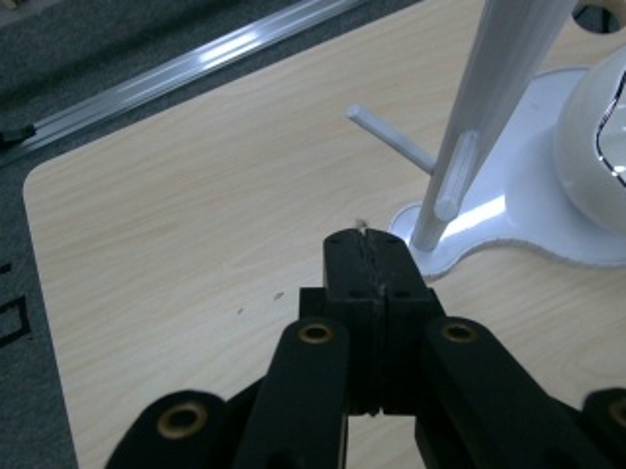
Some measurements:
**Camera-to-post range? Reply in plain English.**
Seen from the camera, the post lies at a depth of 5.0 inches.

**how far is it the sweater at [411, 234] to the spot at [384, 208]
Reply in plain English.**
I can't tell, because I don't see any sweater.

